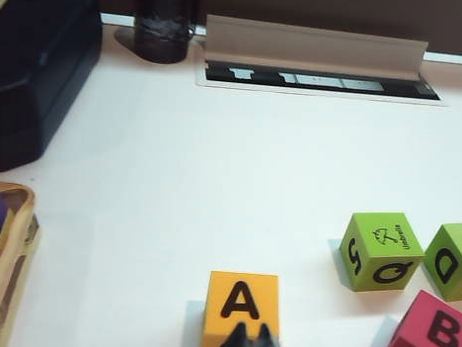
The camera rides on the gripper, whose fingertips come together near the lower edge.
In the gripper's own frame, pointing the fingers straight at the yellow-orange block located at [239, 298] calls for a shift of 3.1cm to the left and 15.7cm down.
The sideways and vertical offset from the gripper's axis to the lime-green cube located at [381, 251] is 8.0cm to the right and 17.0cm down.
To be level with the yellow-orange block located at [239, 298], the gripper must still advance 16.4cm.
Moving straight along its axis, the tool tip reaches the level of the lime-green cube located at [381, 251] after 22.9cm.
